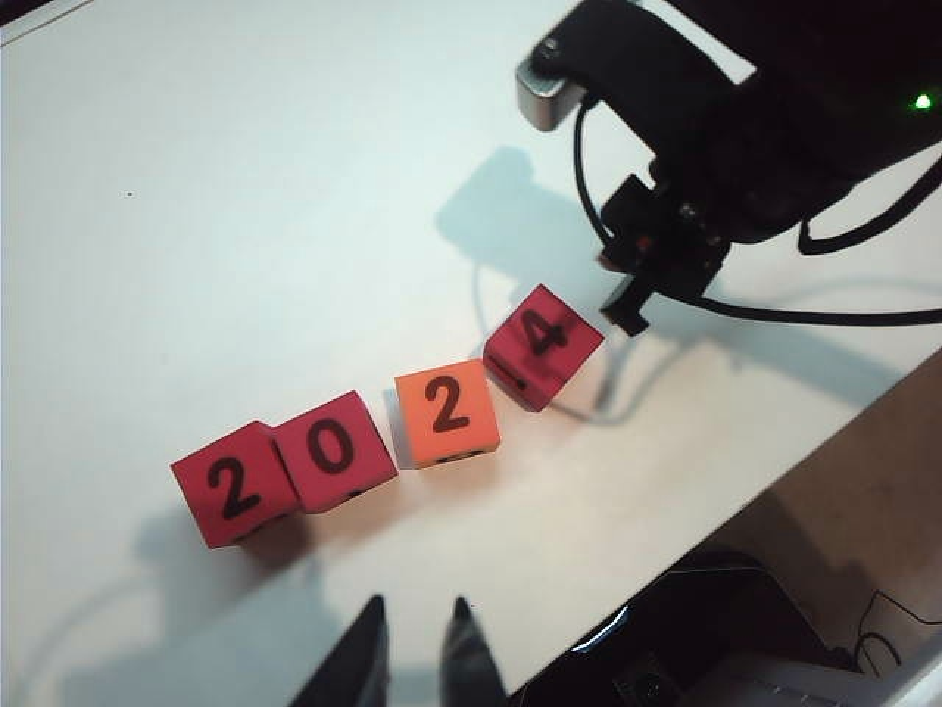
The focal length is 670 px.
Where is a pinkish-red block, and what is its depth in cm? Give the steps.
Pixel: (545, 342)
Opposite edges: (505, 321), (570, 377)
Apparent size = sqrt((570 - 505)**2 + (377 - 321)**2) = 86 px
True size ~ 4.9 cm
Depth = focal length * true size / apparent size = 670 * 4.9 / 86 = 38.2 cm
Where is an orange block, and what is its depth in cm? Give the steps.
Pixel: (446, 405)
Opposite edges: (437, 369), (458, 458)
Apparent size = sqrt((458 - 437)**2 + (458 - 369)**2) = 91 px
True size ~ 5.2 cm
Depth = focal length * true size / apparent size = 670 * 5.2 / 91 = 38.3 cm
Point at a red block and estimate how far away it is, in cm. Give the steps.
Pixel: (233, 482)
Opposite edges: (191, 508), (280, 462)
Apparent size = sqrt((280 - 191)**2 + (508 - 462)**2) = 100 px
True size ~ 5.2 cm
Depth = focal length * true size / apparent size = 670 * 5.2 / 100 = 34.8 cm
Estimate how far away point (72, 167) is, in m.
0.457
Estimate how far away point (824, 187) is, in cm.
24.8
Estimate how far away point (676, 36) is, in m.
0.277
